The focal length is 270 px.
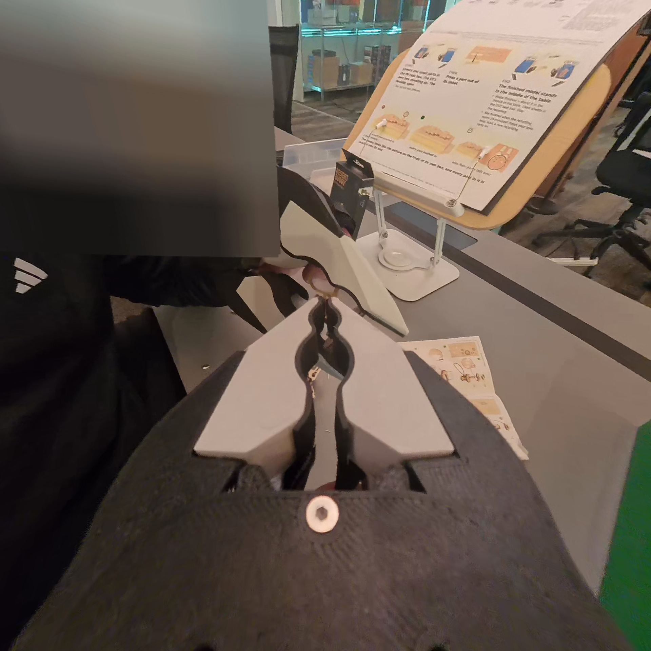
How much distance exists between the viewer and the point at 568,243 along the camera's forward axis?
1.784 m

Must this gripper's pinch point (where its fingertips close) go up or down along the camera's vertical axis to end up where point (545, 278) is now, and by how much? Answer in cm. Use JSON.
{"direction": "up", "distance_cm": 8.1}

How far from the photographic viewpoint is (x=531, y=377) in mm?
405

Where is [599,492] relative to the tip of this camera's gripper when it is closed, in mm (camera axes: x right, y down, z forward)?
(309, 203, 156)

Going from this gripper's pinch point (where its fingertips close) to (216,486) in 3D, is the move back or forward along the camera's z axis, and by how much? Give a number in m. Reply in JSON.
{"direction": "back", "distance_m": 0.096}

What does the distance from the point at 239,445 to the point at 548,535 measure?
0.064 m

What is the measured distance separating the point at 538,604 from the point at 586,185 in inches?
140.85

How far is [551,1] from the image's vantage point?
40.7 centimetres

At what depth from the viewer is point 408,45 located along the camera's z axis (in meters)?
2.945

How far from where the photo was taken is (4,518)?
0.179 meters

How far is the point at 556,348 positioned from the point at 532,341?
0.035 meters

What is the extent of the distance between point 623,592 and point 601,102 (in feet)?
1.698

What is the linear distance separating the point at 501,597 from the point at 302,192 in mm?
169

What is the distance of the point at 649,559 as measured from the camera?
0.735 feet

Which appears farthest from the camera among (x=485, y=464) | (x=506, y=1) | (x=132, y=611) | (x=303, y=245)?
(x=506, y=1)

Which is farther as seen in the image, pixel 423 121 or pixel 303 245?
pixel 423 121

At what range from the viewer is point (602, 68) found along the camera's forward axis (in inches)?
13.22

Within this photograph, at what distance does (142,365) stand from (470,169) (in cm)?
57.2

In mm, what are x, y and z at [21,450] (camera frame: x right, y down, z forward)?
(-218, 89, 196)

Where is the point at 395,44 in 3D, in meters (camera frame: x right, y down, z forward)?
(1.155, -4.640, 4.506)

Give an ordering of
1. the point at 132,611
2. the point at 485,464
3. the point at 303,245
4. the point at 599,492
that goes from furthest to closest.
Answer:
the point at 599,492, the point at 303,245, the point at 485,464, the point at 132,611

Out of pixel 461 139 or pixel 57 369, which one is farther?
pixel 461 139

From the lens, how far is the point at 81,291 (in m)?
0.263

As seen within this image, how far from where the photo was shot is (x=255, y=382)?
82mm

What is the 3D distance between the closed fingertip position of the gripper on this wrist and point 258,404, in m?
0.088

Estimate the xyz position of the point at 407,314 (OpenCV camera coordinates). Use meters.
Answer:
(0.147, -0.019, 0.491)

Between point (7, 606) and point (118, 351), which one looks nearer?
point (7, 606)
